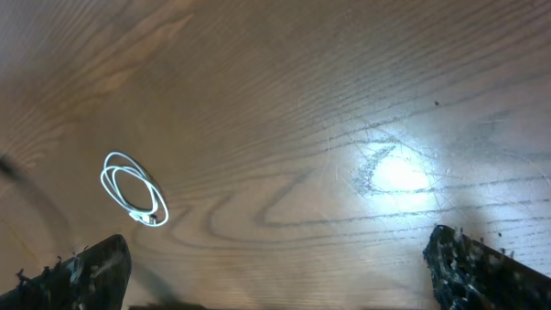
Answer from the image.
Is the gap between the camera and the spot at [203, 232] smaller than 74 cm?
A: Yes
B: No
A
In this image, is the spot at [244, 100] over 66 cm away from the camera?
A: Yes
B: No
B
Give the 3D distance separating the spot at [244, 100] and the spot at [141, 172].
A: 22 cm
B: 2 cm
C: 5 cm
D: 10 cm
A
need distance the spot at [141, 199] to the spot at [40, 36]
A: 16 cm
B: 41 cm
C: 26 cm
C
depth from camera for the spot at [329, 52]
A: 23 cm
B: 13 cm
A
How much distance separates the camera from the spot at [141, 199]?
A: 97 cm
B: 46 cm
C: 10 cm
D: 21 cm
B
